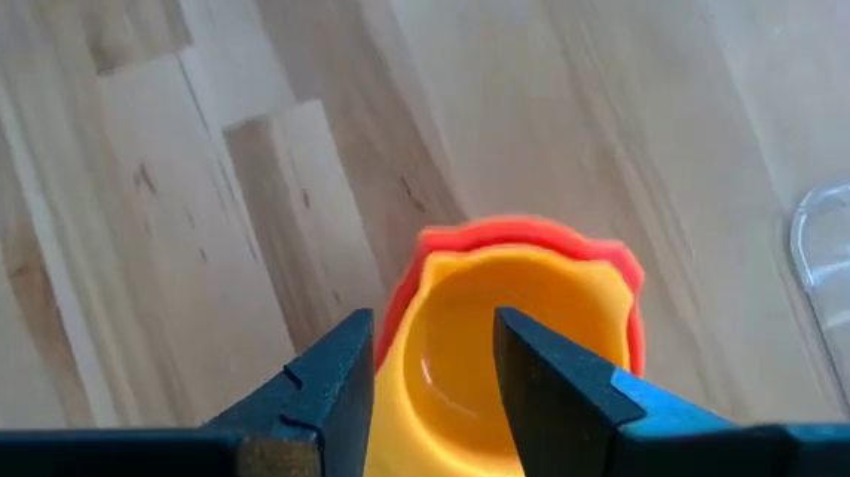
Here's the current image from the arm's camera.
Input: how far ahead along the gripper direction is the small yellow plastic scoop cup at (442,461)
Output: 1.6 centimeters ahead.
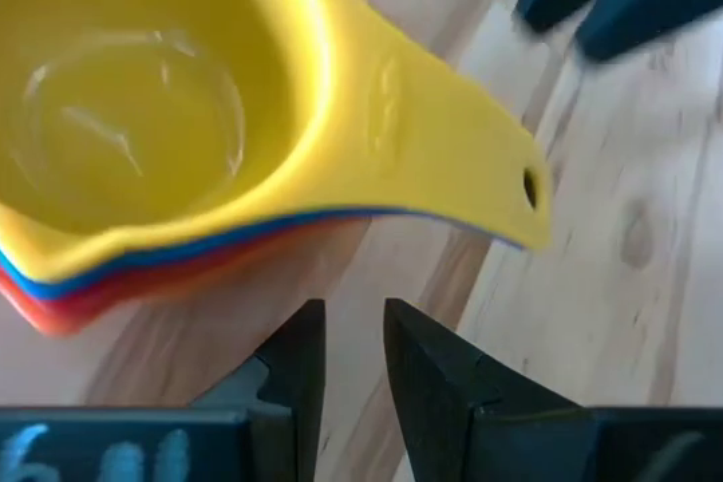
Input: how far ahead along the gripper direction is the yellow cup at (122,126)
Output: 1.1 centimeters ahead.
